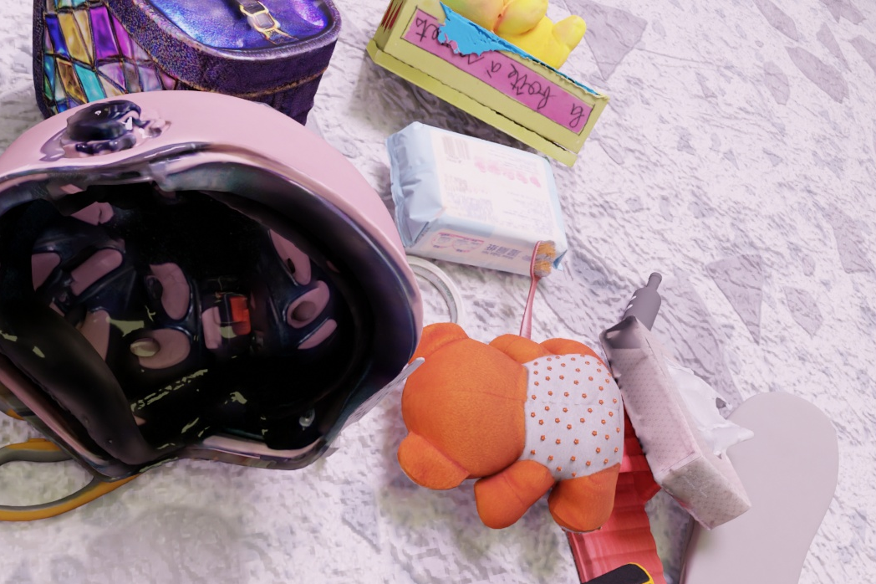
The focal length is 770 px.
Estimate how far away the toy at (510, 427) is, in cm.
58.5
